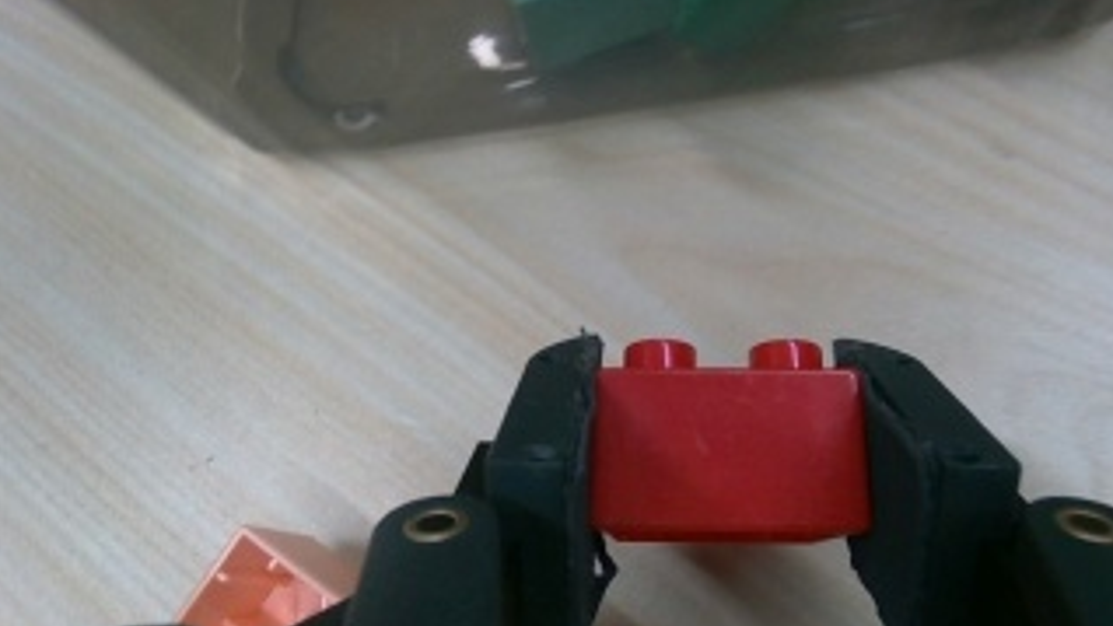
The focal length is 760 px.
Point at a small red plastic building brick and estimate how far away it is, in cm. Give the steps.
Location: (729, 445)
Edge pixels: (729, 368), (729, 540)
Span in pixels = 540 - 368 = 172 px
True span ~ 1.8 cm
Depth = focal length * true span / span in pixels = 760 * 1.8 / 172 = 8.0 cm
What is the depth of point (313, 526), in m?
0.137
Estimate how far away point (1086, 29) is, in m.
0.152
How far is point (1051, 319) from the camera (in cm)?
13.6
